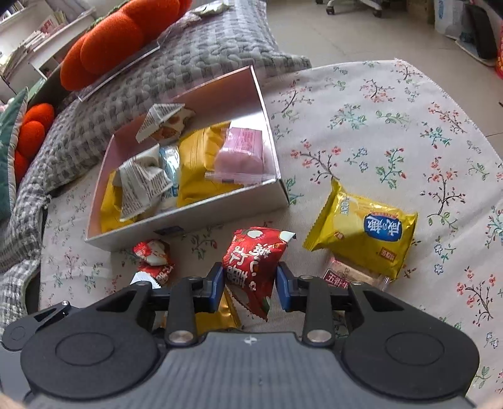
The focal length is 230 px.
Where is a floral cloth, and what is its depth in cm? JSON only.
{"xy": [374, 125], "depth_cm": 22.6}
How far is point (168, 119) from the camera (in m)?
0.277
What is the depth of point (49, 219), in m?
0.369
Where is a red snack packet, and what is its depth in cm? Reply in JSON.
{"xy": [250, 260], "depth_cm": 12.3}
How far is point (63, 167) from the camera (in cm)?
37.4
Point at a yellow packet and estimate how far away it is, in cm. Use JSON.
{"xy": [371, 233], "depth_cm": 15.8}
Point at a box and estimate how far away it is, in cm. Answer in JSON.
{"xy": [233, 97], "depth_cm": 29.7}
